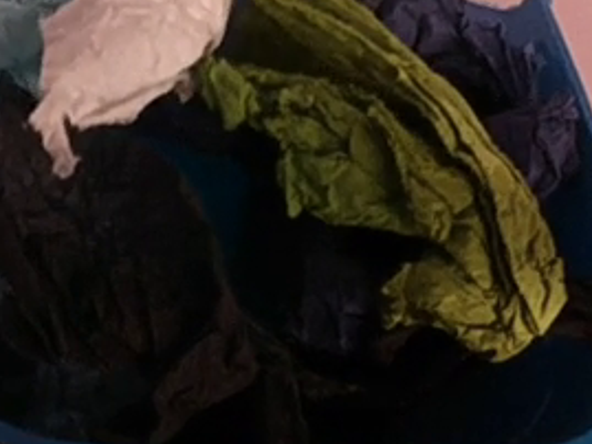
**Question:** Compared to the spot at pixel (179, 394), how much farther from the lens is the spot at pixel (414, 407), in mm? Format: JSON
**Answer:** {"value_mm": 27}

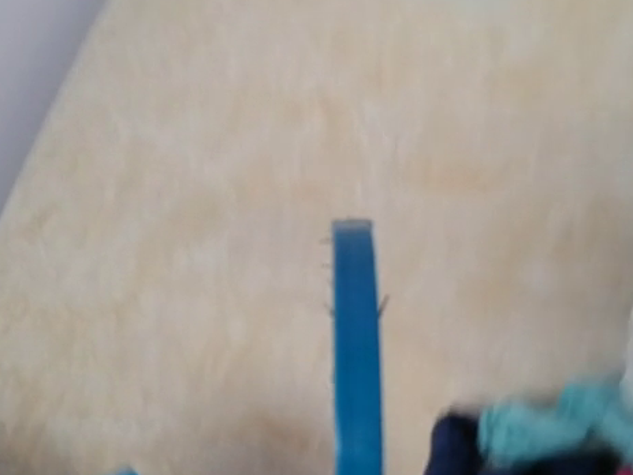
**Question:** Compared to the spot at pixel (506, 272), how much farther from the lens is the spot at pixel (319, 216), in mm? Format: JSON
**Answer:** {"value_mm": 86}

